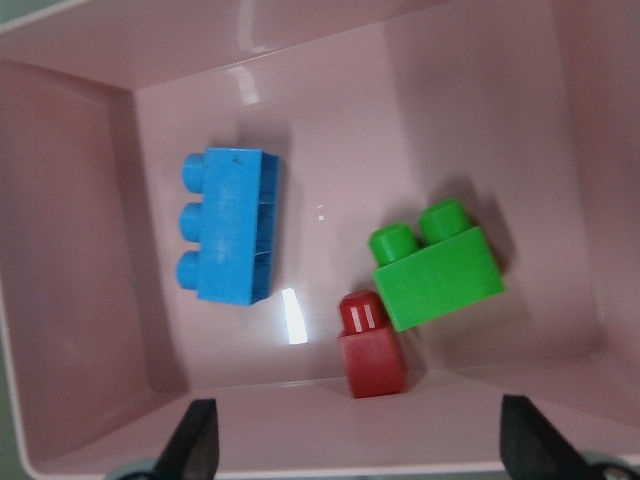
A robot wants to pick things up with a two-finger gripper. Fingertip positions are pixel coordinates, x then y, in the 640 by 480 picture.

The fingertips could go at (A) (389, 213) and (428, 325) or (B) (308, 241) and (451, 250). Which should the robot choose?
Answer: A

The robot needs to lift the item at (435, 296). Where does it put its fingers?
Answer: [[366, 286], [500, 230]]

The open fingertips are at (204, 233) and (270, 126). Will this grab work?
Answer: No

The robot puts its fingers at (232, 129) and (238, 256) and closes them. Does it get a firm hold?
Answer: No

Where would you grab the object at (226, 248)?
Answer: [[175, 215], [294, 226]]

